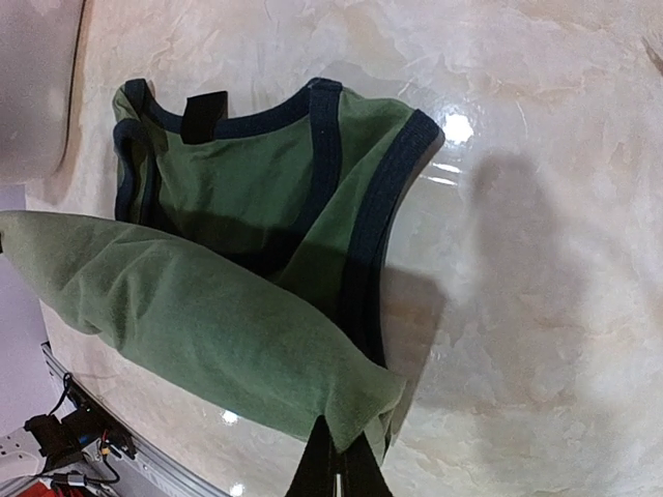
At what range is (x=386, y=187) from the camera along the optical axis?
18.7 cm

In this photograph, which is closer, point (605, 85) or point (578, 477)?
point (605, 85)

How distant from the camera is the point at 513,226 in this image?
0.576 feet

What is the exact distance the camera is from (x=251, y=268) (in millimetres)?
245

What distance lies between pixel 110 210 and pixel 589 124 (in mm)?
403

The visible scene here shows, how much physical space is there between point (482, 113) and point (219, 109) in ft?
0.567

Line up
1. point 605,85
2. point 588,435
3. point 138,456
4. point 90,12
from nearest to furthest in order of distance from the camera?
point 605,85
point 588,435
point 90,12
point 138,456

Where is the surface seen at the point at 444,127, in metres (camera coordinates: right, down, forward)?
(0.061, -0.065, 0.179)

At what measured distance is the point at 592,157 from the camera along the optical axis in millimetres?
149

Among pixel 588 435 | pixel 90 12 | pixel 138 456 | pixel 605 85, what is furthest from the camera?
pixel 138 456

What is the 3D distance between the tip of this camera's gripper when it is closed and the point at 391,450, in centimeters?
18.9

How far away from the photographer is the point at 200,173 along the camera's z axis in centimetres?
24.3

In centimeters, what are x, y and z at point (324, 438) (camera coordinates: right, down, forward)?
(-0.2, 4.7, 7.8)

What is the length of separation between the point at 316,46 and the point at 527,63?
12.5 centimetres

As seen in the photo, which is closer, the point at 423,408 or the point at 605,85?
the point at 605,85

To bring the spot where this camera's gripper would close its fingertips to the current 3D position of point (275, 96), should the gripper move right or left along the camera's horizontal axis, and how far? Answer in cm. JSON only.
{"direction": "left", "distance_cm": 3.9}

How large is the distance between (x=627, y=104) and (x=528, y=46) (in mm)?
63

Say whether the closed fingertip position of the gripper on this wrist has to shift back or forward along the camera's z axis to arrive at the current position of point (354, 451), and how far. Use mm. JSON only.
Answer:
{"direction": "back", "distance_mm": 22}

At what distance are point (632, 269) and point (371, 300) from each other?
6.32 inches

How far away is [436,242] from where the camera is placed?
19.5 centimetres

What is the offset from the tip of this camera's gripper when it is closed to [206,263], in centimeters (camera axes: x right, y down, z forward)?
(-5.5, -4.6, 5.2)

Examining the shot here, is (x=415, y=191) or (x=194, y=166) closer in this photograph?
(x=415, y=191)

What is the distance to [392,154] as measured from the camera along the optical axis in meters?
0.182

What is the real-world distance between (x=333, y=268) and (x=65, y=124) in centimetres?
36.5

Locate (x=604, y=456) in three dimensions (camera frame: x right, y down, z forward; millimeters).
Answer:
(199, 153, 174)

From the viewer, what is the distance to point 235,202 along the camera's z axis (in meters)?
0.241

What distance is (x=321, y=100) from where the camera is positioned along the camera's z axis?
0.624ft
